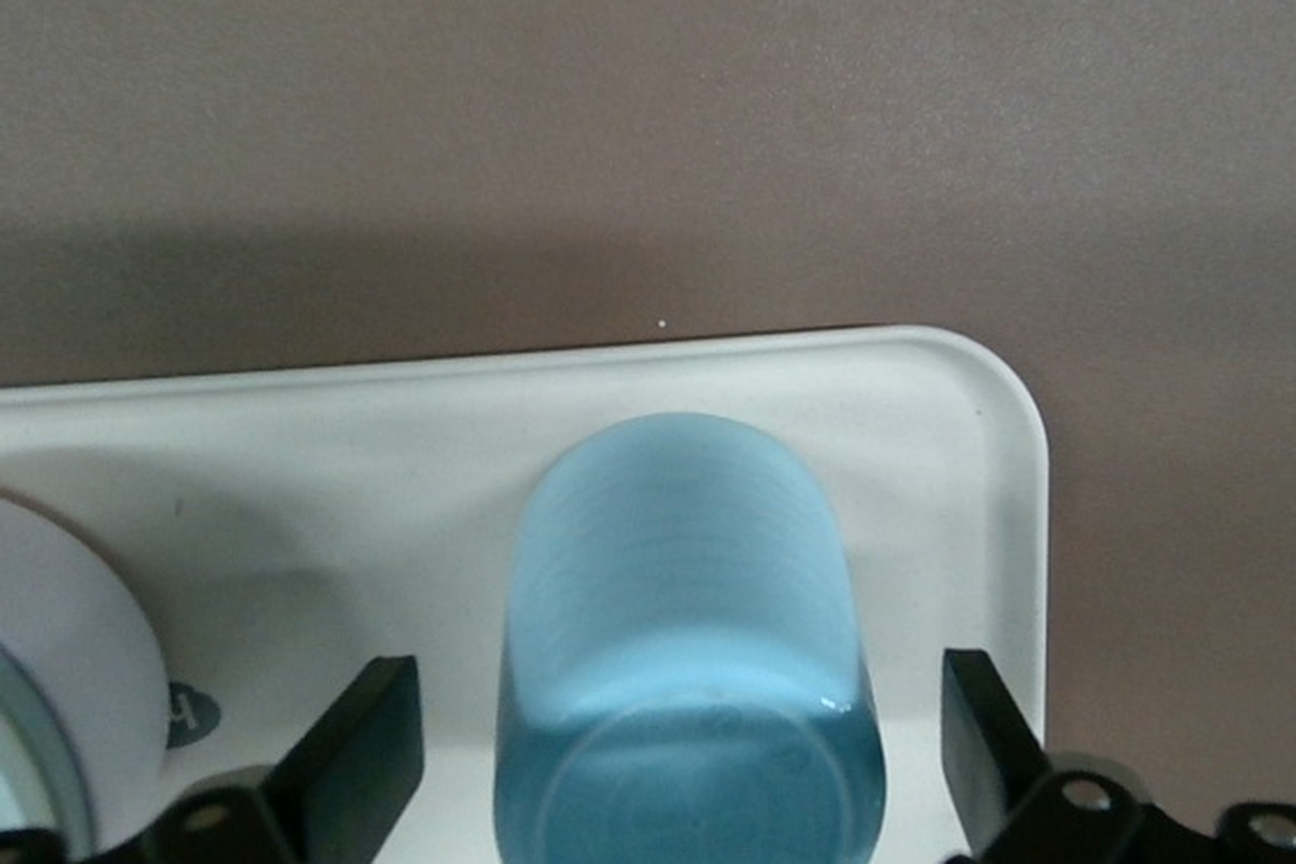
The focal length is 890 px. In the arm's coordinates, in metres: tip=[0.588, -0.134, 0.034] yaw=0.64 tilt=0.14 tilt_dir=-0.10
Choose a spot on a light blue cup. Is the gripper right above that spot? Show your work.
Light blue cup: at (684, 622)
Where the gripper would land: (685, 671)
Gap right in the image ~ 0.000 m
Gap up in the image ~ 0.030 m
Image right, in the arm's axes = (cos(yaw), sin(yaw)) = (cos(0.64), sin(0.64)) = (0.802, 0.597)
Image up, in the arm's axes = (-sin(yaw), cos(yaw)) = (-0.597, 0.802)
Move = gap right * image right + gap up * image up = 0.000 * (0.802, 0.597) + 0.030 * (-0.597, 0.802) = (-0.018, 0.024) m
Target = tip + move = (0.588, -0.134) + (-0.018, 0.024) = (0.570, -0.110) m
Distance to move = sqrt((-0.018)**2 + 0.024**2) = 0.030 m
Lined up (within 0.02 m)? 0.030 >= 0.02, so no
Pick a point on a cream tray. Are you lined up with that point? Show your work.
Cream tray: at (345, 441)
Where the gripper would land: (685, 671)
Gap right in the image ~ -0.069 m
Gap up in the image ~ 0.036 m
Image right, in the arm's axes = (cos(yaw), sin(yaw)) = (cos(0.64), sin(0.64)) = (0.802, 0.597)
Image up, in the arm's axes = (-sin(yaw), cos(yaw)) = (-0.597, 0.802)
Move = gap right * image right + gap up * image up = -0.069 * (0.802, 0.597) + 0.036 * (-0.597, 0.802) = (-0.077, -0.012) m
Target = tip + move = (0.588, -0.134) + (-0.077, -0.012) = (0.511, -0.146) m
Distance to move = sqrt((-0.077)**2 + (-0.012)**2) = 0.078 m
Lined up (within 0.02 m)? 0.078 >= 0.02, so no
